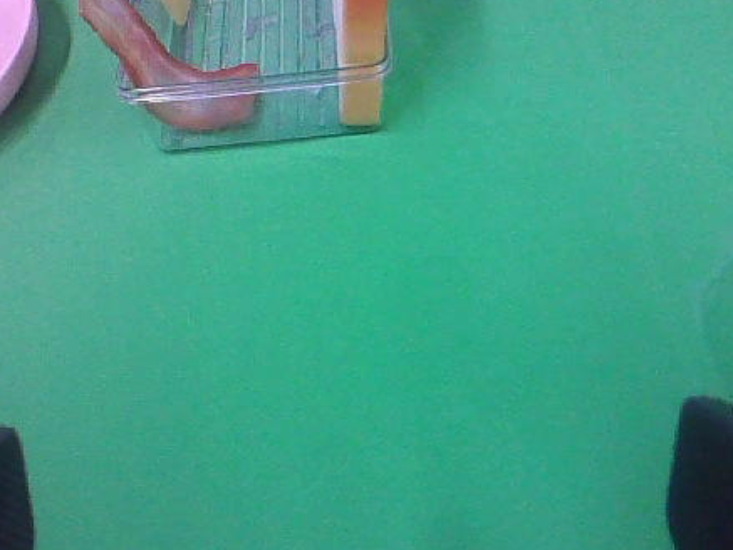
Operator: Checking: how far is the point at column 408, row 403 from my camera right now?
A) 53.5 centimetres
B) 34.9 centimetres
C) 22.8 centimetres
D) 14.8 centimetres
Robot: B
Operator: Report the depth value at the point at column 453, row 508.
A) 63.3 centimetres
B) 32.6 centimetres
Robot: B
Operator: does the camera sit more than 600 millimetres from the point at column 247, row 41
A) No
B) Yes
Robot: A
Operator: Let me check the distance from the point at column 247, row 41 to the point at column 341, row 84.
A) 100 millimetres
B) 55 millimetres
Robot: A
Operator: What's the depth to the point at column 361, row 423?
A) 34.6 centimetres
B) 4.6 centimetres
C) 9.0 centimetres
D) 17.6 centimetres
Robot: A
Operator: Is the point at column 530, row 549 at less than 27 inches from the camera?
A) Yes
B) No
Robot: A
